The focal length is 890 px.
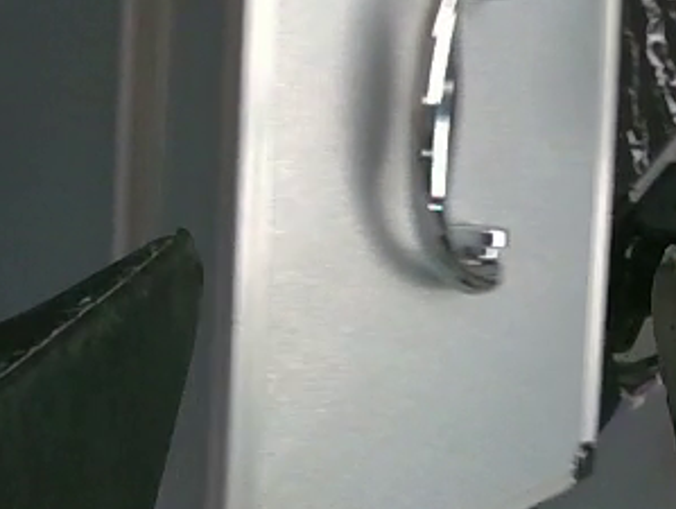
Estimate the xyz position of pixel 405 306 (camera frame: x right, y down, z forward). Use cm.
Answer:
(1.8, 1.3, 23.2)

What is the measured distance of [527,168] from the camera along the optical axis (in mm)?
263

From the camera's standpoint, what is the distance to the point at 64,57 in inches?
9.77

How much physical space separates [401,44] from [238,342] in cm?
8.3

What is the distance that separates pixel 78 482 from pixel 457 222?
0.503ft

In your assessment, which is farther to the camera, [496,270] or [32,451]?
[496,270]

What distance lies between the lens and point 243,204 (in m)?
0.193

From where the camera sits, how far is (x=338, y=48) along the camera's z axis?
0.203 m

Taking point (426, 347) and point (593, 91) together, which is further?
point (593, 91)

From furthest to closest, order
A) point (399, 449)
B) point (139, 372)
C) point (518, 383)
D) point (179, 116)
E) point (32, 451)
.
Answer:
point (518, 383) > point (399, 449) > point (179, 116) > point (139, 372) > point (32, 451)

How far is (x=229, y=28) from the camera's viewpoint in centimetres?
19.1

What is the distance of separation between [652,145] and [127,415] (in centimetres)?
59.6

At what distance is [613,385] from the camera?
0.638 metres

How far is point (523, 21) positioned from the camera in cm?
25.3

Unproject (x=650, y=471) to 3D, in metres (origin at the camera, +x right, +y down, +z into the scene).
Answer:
(0.246, 0.170, 0.698)

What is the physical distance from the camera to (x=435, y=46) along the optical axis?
0.211m

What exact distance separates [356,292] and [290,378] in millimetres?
26

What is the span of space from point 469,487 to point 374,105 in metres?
0.116

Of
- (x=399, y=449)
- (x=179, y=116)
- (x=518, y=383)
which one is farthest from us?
(x=518, y=383)

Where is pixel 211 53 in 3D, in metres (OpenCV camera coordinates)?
(-0.028, -0.045, 0.197)

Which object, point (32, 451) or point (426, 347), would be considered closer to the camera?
point (32, 451)

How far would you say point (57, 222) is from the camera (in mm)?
255
